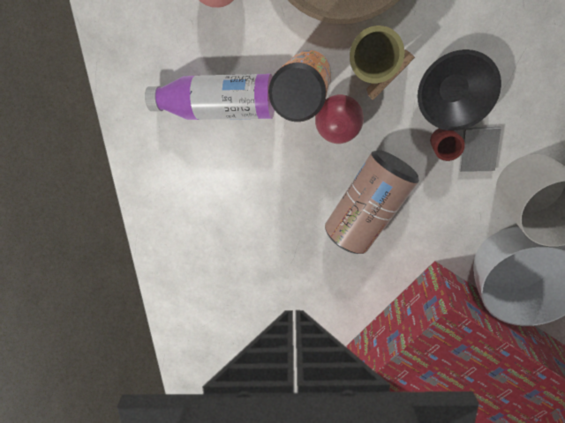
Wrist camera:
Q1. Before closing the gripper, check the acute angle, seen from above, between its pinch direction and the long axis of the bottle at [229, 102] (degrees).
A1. 1

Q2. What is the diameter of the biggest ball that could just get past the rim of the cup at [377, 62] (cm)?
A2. 4.3

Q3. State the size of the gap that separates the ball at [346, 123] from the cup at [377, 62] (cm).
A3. 3.1

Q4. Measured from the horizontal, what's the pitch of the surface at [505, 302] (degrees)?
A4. 82

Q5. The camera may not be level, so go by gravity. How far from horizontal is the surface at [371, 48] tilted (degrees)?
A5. 0

